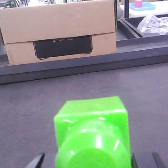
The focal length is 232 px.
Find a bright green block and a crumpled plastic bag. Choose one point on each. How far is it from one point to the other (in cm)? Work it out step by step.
Bright green block: pixel (93, 141), depth: about 8.6 cm
Crumpled plastic bag: pixel (154, 23), depth: about 189.7 cm
Offset across the image: about 81.3 cm
Depth offset = 189.7 - 8.6 = 181.1 cm
Total distance = sqrt(offset across the image^2 + depth offset^2) = sqrt(81.3^2 + 181.1^2) = 198.5 cm
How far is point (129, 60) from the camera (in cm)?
107.1
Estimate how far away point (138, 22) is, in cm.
208.3
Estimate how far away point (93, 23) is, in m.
0.992
